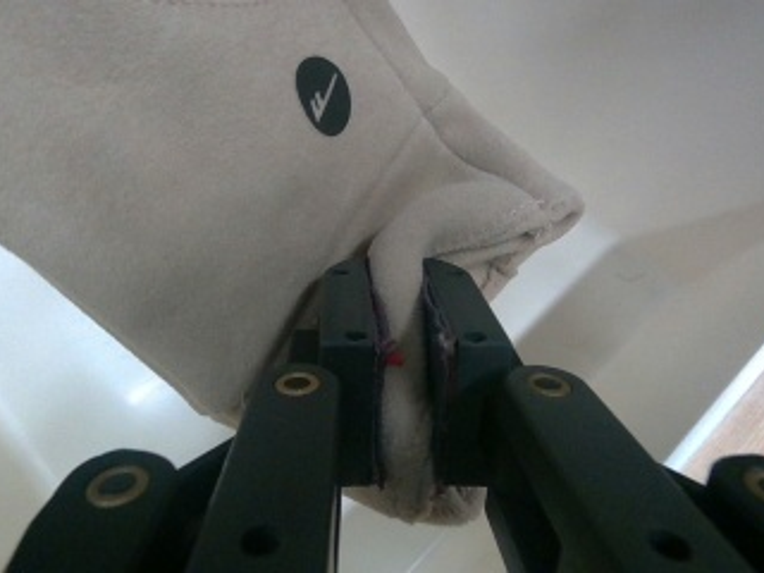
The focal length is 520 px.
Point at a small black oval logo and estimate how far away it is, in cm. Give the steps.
Location: (323, 91)
Edge pixels: (310, 58), (340, 133)
Size in pixels = √((340 - 310)² + (133 - 58)²) = 81 px
Physical size ≈ 1.8 cm
Depth = focal length · physical size / size in pixels = 520 · 1.8 / 81 = 11.6 cm
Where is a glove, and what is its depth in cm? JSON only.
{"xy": [189, 149], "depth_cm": 10.3}
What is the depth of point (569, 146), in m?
0.203
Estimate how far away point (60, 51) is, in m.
0.091
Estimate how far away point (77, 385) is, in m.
0.185
